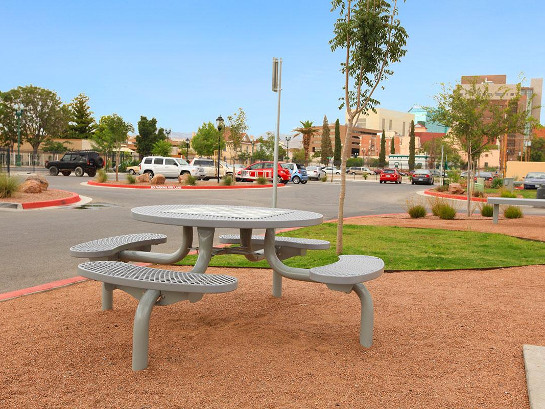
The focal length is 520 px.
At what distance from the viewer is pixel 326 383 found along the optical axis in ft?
10.2

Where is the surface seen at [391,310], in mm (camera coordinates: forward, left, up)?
(4685, -1067, -950)

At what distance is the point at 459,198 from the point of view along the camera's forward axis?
24324mm

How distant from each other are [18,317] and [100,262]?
1.11 meters

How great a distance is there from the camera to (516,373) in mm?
3300

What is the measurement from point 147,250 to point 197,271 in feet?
4.38

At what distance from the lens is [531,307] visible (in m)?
4.82

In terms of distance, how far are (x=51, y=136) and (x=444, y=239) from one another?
256ft

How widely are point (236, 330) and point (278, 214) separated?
3.31 feet

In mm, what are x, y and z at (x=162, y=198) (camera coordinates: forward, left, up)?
(19086, 3984, 231)

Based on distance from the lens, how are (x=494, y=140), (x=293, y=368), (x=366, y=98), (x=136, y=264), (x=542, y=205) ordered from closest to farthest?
1. (x=293, y=368)
2. (x=136, y=264)
3. (x=366, y=98)
4. (x=542, y=205)
5. (x=494, y=140)

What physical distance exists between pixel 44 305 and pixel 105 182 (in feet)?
74.8

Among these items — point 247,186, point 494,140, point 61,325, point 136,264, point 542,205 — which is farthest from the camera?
point 247,186

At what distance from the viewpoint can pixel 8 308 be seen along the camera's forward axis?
4.59 meters

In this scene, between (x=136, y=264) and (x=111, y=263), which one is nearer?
(x=111, y=263)

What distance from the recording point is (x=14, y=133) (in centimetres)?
7361

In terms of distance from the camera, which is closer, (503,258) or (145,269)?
(145,269)

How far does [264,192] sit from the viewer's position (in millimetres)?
24132

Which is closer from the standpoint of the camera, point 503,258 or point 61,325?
point 61,325

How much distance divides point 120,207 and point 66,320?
36.7 feet

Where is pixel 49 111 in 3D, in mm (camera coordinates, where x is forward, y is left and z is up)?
(75618, 31929, 13291)

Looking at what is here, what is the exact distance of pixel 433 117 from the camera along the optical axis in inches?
687

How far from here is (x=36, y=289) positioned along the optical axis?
5297 mm
